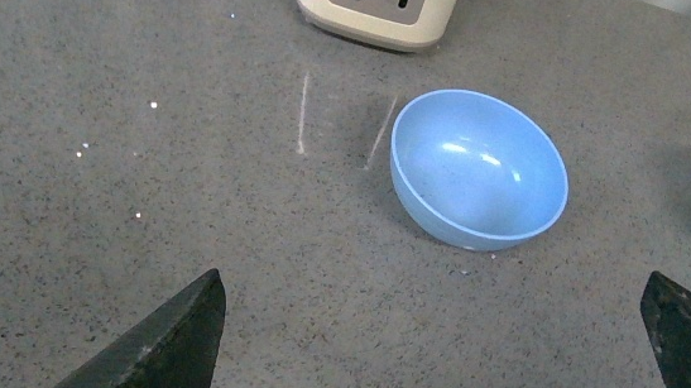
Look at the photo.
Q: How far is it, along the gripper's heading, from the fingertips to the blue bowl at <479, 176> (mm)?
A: Around 290 mm forward.
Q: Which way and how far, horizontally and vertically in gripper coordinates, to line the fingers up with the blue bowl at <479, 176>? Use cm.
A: It's 7.2 cm right and 13.6 cm down.
